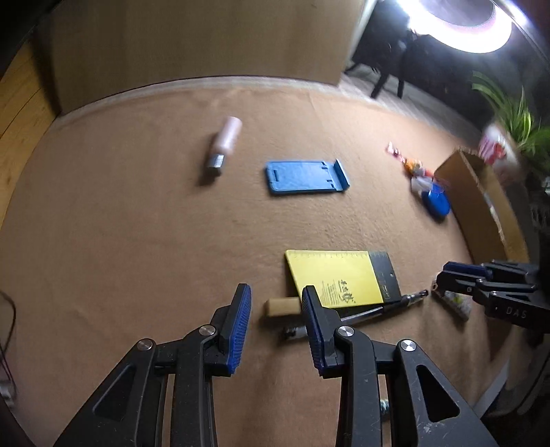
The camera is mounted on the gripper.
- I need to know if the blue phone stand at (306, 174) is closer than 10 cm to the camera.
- No.
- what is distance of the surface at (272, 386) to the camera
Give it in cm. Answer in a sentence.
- The surface at (272, 386) has a depth from the camera of 12 cm.
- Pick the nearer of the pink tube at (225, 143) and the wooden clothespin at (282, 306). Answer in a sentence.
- Checking the pink tube at (225, 143) against the wooden clothespin at (282, 306), the one with less depth is the wooden clothespin.
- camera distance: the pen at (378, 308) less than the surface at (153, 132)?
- Yes.
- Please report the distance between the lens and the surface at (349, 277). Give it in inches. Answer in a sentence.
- The surface at (349, 277) has a depth from the camera of 6 in.
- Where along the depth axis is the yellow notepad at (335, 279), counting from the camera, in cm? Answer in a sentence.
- From the viewpoint of this photo, the yellow notepad at (335, 279) is 16 cm away.
